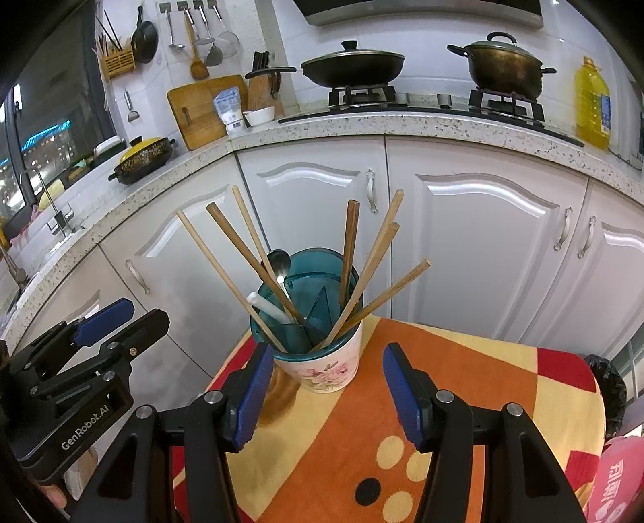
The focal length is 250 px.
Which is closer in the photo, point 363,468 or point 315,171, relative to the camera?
point 363,468

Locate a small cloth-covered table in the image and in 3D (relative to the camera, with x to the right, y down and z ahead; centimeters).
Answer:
[362,443], at (4.4, 18.2, 24.3)

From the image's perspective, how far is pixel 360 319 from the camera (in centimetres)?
18.9

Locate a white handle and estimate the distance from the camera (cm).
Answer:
(266, 307), 26.0 cm

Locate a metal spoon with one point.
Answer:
[279,262]

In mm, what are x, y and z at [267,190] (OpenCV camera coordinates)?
(-168, -283, 684)

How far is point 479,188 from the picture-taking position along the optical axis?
15.49 inches

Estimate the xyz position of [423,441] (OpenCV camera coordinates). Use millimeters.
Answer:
(33, 51, 65)

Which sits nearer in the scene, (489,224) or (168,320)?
(168,320)

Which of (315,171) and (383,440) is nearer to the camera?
(383,440)

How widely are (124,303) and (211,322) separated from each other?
620 mm

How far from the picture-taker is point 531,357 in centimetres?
25.3

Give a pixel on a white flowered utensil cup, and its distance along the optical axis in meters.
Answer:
[322,368], 0.231 meters

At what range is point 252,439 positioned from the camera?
10.40 inches

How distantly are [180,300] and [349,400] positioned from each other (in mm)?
544

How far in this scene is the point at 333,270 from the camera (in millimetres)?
279

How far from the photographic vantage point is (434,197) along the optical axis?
18.27 inches

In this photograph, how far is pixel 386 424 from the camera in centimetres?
25.4

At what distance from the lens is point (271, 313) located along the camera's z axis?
27.1cm

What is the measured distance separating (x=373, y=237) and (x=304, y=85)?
2.835 ft

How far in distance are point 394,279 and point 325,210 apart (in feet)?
0.901

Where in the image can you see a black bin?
(612, 386)
